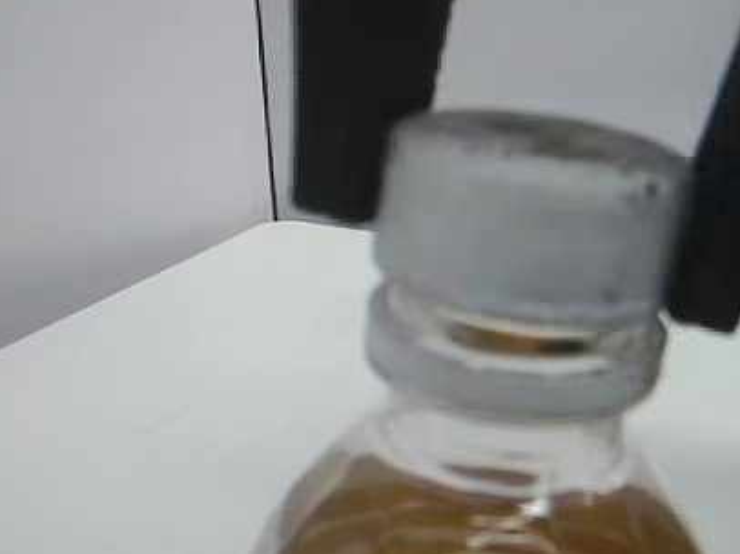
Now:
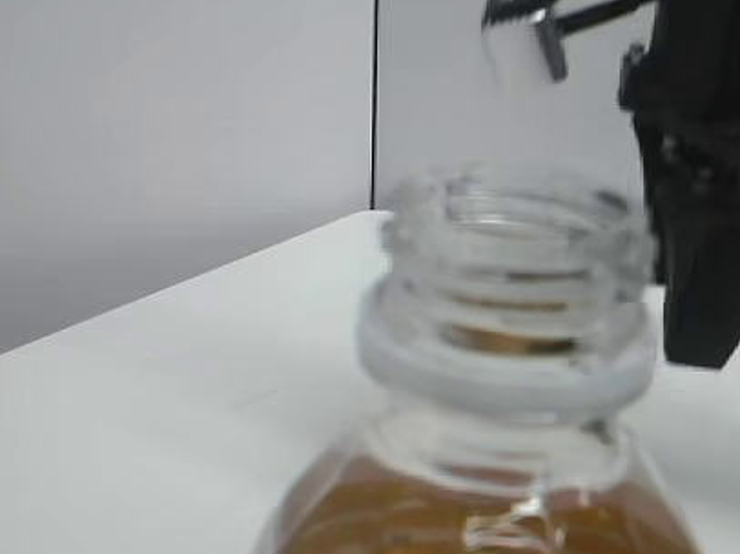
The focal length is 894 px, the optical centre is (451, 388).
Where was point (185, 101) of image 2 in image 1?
[66, 124]
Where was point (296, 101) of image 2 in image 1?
[185, 116]
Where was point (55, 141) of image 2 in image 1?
out of view
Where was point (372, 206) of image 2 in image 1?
[275, 217]
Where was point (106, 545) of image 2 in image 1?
out of view
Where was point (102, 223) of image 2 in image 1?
out of view
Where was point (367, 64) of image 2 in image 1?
[256, 74]
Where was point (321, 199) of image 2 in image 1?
[222, 214]
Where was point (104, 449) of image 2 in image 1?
[4, 490]
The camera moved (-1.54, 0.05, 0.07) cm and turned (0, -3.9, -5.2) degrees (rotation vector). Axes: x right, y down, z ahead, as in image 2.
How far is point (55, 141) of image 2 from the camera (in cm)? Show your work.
Match in image 1: out of view, so can't triangulate
Depth ≈ 55.3 cm
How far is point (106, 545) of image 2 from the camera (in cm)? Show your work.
Match in image 1: out of view, so can't triangulate
Depth ≈ 36.2 cm
